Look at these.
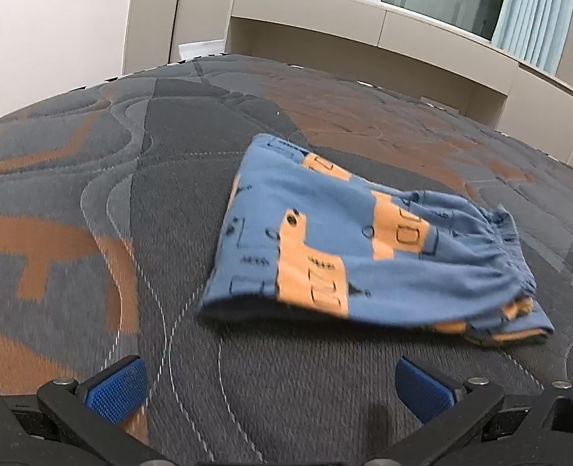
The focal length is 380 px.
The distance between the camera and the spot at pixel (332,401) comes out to 164 millimeters.
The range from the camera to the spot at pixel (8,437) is 55 millimeters.
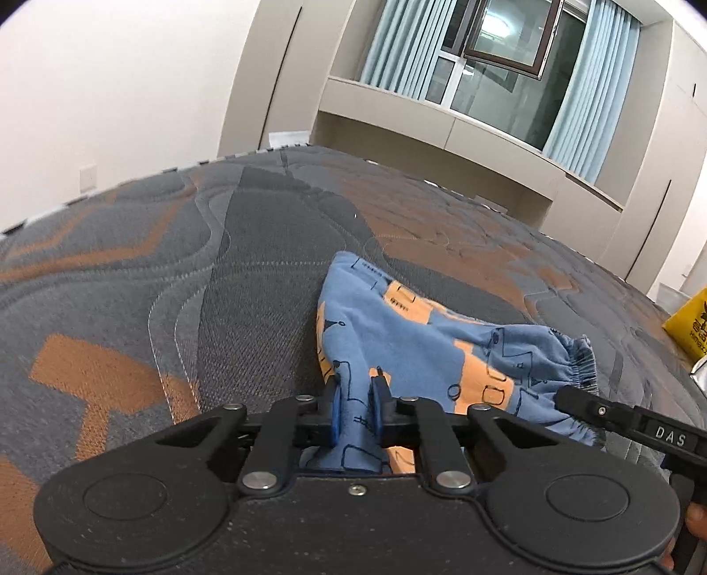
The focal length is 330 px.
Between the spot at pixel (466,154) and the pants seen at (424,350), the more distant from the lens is the spot at pixel (466,154).
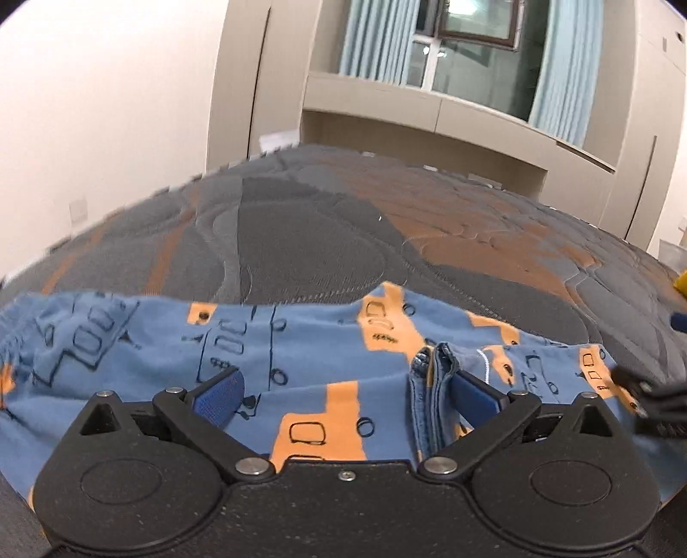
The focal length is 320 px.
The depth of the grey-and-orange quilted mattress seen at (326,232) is 375 millimeters.
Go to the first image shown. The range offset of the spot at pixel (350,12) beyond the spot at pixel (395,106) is 547 millimeters.
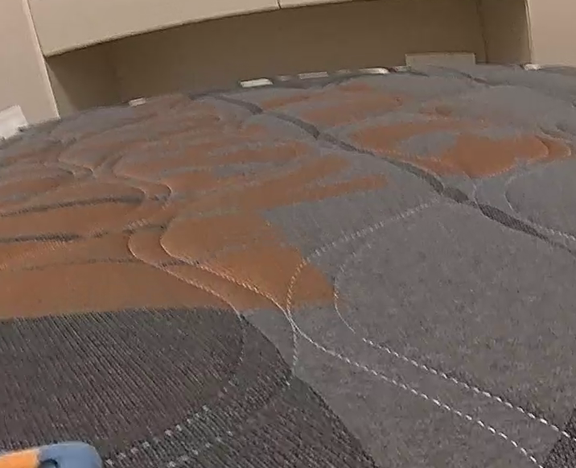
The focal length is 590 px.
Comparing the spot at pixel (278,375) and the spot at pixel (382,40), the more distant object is the spot at pixel (382,40).
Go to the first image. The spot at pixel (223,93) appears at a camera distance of 646 millimeters.
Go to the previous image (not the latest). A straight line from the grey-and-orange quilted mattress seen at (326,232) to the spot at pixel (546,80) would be 2220 millimeters long.
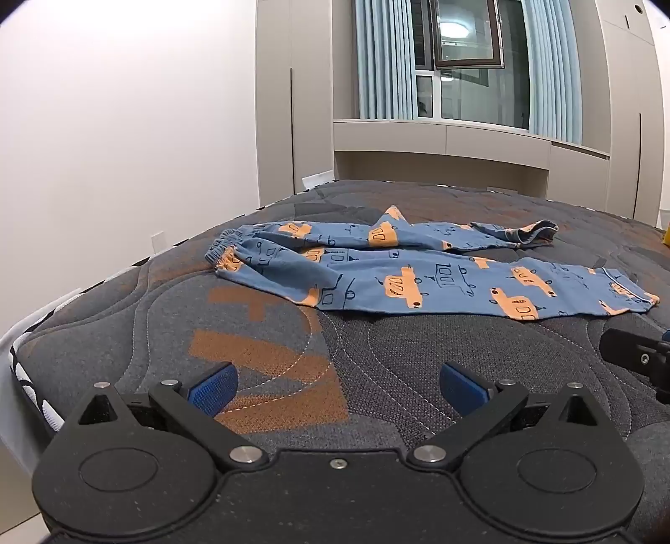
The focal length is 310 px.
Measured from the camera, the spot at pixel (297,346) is 234 millimeters away.
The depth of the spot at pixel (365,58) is 1896 millimeters.
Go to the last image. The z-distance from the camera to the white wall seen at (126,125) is 1022 millimeters.
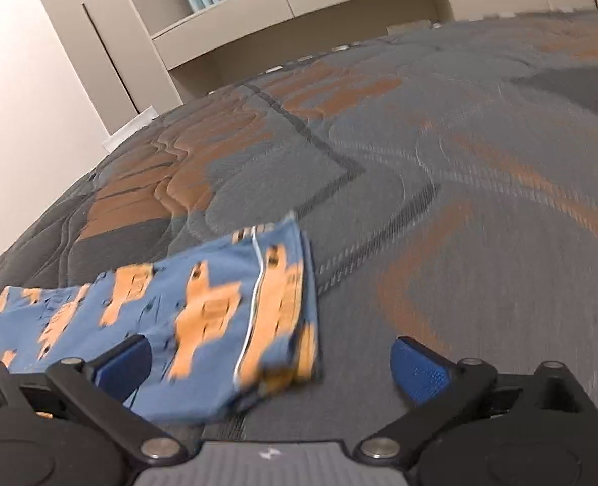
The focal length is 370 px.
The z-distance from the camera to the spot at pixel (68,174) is 1677 millimeters.
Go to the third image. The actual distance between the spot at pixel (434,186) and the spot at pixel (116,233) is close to 741 millimeters.
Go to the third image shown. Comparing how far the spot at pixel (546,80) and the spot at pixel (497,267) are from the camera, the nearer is the spot at pixel (497,267).
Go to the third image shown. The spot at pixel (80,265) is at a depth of 223 millimeters.
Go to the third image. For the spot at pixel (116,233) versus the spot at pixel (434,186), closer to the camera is the spot at pixel (116,233).
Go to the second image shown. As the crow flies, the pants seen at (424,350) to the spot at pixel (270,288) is 145 millimeters.
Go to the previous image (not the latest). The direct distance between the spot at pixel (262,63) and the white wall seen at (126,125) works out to 1161 millimeters.
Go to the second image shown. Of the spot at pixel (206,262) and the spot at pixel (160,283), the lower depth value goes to the spot at pixel (160,283).
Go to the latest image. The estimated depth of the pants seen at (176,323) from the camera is 226 millimeters.
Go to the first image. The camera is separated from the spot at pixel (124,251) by 224 millimeters.
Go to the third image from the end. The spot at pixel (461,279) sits 318 millimeters from the camera.
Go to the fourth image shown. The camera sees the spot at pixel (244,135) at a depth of 718 millimeters.
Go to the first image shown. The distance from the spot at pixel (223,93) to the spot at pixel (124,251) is 496 millimeters.
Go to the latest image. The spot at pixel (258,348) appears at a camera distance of 182 millimeters.
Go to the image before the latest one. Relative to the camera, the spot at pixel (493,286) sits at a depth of 312 millimeters.
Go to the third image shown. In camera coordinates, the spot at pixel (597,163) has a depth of 1322 millimeters.
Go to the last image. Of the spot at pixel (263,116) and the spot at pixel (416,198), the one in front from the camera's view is the spot at pixel (416,198).
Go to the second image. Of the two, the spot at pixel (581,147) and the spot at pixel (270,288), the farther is the spot at pixel (581,147).
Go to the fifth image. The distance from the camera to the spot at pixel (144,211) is 1246 millimeters.
